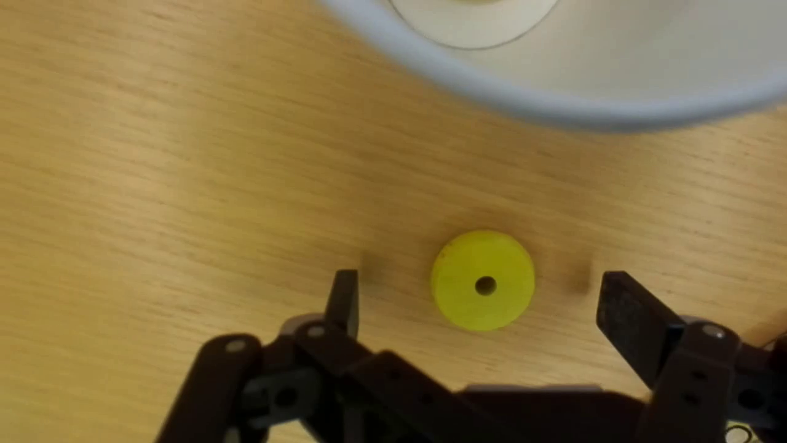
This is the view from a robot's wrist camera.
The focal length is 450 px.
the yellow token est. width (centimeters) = 3.6
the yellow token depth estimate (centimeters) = 15.7
